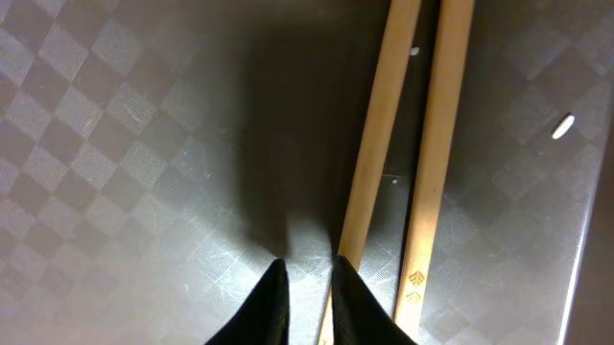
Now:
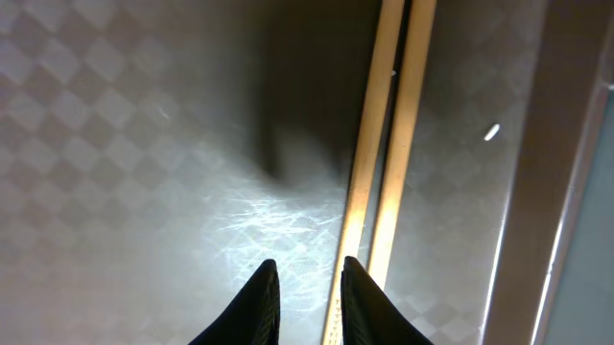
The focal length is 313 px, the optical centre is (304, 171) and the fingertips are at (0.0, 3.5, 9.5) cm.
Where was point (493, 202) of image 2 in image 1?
[566, 222]
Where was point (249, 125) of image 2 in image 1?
[237, 128]
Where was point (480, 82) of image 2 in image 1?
[546, 62]
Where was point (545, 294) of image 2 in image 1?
out of view
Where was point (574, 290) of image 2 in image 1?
out of view
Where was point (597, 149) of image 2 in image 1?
out of view
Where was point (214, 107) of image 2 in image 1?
[194, 107]
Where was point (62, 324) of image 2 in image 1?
out of view
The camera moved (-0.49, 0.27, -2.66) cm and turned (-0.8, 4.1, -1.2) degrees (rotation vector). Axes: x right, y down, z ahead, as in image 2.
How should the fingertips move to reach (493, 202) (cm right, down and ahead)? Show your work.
Match in image 1: (566, 222)
Lens distortion: small
Without the rotation = (566, 222) rotated by (0.8, -4.1, 1.2) degrees = (529, 220)
Disparity in x = 529 - 493 = 36 px
Pixels from centre = 529 - 304 = 225 px
Depth = (focal length * move right - pixels from centre * move ahead) / disparity = (313 * (-0.49) - 225 * (-2.66)) / 36 = (-153.37 - (-598.5)) / 36 = 445.13 / 36 = 12.4 cm
Right of the camera = (x - centre x) * depth / focal length = (493 - 304) * 12.4 / 313 = 7.5 cm
Down from the camera = (y - centre y) * depth / focal length = (202 - 171) * 12.4 / 313 = 1.2 cm
From the fingertips = (right, down, depth) - fingertips = (7.5, 1.2, 12.4) - (0.0, 3.5, 9.5) = (7.5, -2.3, 2.9) cm
Is that point where the fingertips would close? no
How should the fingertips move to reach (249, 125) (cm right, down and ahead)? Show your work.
Match in image 1: (237, 128)
Lens distortion: small
Without the rotation = (237, 128) rotated by (0.8, -4.1, 1.2) degrees = (214, 121)
Disparity in x = 214 - 249 = -35 px
Pixels from centre = 214 - 304 = -90 px
Depth = (focal length * move right - pixels from centre * move ahead) / disparity = (313 * (-0.49) - (-90) * (-2.66)) / (-35) = (-153.37 - 239.4) / (-35) = -392.77 / (-35) = 11.2 cm
Right of the camera = (x - centre x) * depth / focal length = (249 - 304) * 11.2 / 313 = -2.0 cm
Down from the camera = (y - centre y) * depth / focal length = (125 - 171) * 11.2 / 313 = -1.6 cm
From the fingertips = (right, down, depth) - fingertips = (-2.0, -1.6, 11.2) - (0.0, 3.5, 9.5) = (-2.0, -5.1, 1.7) cm
Is that point where the fingertips would close? no
